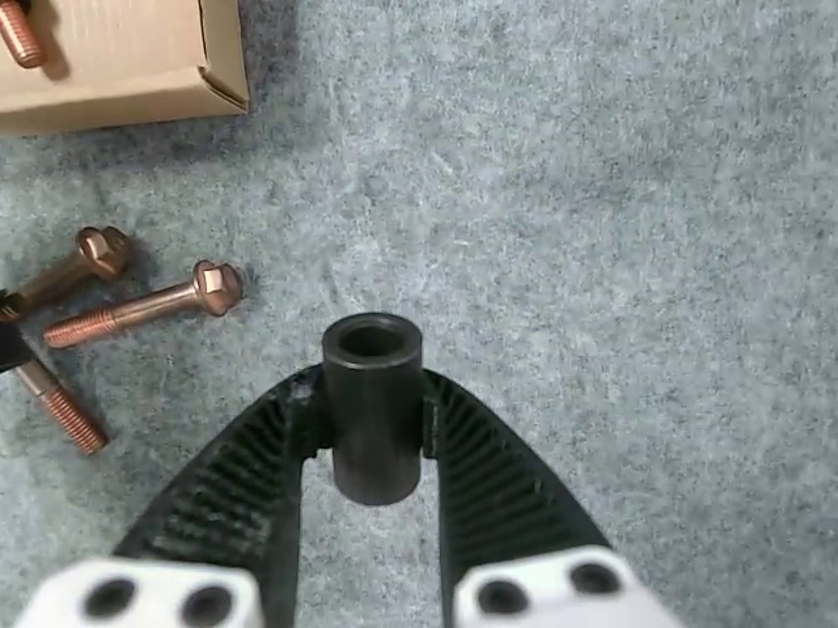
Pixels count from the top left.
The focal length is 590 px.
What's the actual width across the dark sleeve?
1.8 cm

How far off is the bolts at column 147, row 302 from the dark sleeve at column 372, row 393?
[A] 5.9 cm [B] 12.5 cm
[B] 12.5 cm

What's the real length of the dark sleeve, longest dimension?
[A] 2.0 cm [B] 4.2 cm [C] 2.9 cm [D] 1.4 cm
[B] 4.2 cm

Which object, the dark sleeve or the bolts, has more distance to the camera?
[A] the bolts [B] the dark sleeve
[A] the bolts

